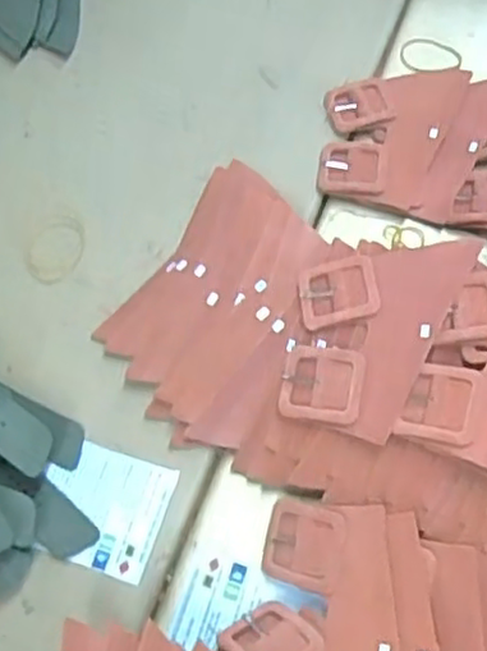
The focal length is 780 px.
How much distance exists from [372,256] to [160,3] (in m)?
0.348

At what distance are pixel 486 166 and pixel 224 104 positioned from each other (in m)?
0.216

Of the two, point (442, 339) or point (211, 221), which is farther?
point (211, 221)

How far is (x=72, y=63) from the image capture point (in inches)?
26.18

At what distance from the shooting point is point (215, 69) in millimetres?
656

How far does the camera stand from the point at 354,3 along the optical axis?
2.257 ft

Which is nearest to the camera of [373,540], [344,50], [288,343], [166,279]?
[373,540]

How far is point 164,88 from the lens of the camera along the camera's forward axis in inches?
25.69

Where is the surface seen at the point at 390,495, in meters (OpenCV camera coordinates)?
(0.087, 0.099, 0.474)

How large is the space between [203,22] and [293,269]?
292 mm

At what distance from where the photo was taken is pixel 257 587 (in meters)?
0.495

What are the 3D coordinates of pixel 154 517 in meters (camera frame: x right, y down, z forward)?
(-0.057, 0.120, 0.510)

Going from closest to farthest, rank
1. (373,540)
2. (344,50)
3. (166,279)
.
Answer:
(373,540) → (166,279) → (344,50)

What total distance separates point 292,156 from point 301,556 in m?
0.302

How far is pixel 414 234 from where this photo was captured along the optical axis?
23.01 inches

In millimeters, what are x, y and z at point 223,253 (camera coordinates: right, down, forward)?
(-15, -52, 561)

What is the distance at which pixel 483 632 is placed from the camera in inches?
17.40

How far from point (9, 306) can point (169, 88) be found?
0.231 metres

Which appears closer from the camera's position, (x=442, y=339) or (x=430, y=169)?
(x=442, y=339)

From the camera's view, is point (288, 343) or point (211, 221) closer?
point (288, 343)

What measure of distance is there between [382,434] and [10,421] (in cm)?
23.6

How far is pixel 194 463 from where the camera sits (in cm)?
51.8

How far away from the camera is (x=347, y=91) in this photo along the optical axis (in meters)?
0.619
